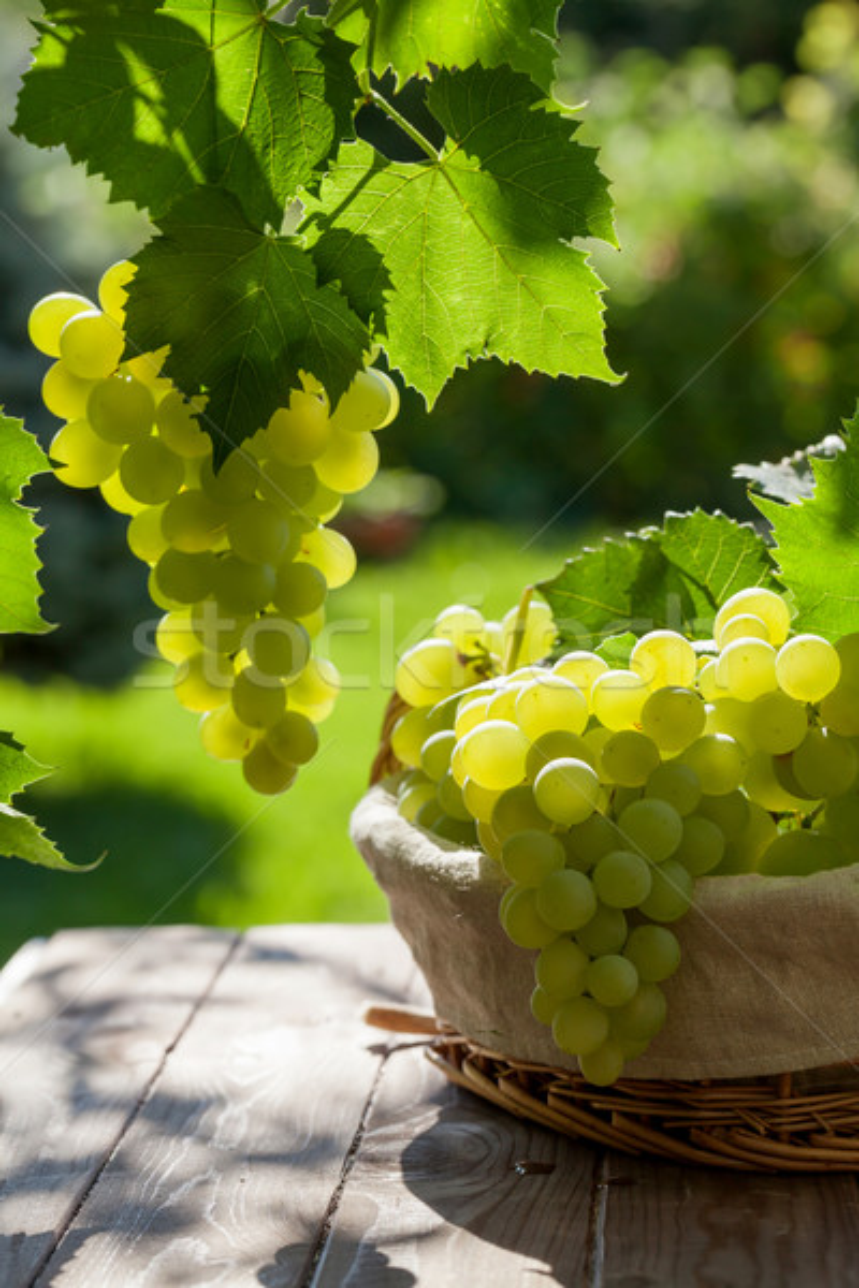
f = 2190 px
Prompt: need width of the bunch of green grapes @ <220, 524>
Response: 91 millimetres

Prompt: need width of the grape stem @ <518, 632>
Response: 4 millimetres

Prompt: Please tell me how long the bunch of green grapes @ <220, 524> is.
Response: 162 millimetres

Prompt: Given the grape leaf @ <475, 235> and the grape stem @ <518, 632>, return the one farther from the camera.
Response: The grape stem

